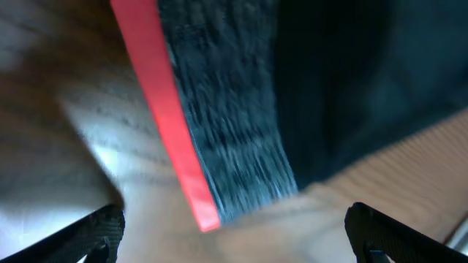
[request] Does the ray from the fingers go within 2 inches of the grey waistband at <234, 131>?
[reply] yep
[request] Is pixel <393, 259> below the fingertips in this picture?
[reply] Yep.
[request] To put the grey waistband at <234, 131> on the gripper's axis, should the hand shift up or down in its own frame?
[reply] Up.
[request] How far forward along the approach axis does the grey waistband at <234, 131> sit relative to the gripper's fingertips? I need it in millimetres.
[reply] 21 millimetres.
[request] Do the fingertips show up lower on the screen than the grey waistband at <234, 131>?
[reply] Yep.
